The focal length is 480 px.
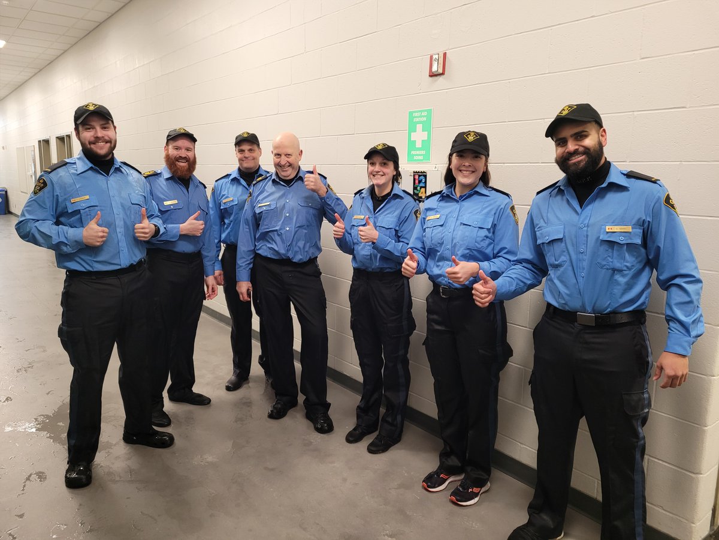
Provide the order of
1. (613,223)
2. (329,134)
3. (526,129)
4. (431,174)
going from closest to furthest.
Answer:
(613,223)
(526,129)
(431,174)
(329,134)

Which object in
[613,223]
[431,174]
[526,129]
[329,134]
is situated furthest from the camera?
[329,134]

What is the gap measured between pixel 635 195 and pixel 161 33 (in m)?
5.52

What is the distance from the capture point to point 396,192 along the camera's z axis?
2.73 m

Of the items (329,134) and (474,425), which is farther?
(329,134)

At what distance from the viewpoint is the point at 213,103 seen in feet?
15.6

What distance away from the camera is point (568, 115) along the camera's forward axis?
1759mm

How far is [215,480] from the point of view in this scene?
2.47 meters

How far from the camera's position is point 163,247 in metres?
3.04

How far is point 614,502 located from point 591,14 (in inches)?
76.9

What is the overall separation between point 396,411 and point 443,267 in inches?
39.9

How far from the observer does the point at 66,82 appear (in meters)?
9.00

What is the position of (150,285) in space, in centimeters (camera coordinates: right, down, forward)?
(-113, 8, 262)

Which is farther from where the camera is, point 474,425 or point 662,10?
point 474,425

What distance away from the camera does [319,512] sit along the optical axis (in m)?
2.24

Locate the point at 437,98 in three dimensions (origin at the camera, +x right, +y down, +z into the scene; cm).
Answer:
(44, -97, 273)

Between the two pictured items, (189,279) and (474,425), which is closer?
(474,425)

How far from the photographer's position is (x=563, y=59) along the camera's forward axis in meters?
2.14

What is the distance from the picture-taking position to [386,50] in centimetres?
299

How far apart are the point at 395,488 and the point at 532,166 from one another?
5.66ft

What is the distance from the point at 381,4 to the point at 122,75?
201 inches

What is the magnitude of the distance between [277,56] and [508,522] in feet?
11.8

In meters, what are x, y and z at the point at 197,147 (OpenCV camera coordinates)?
(-1.73, -1.31, 5.15)
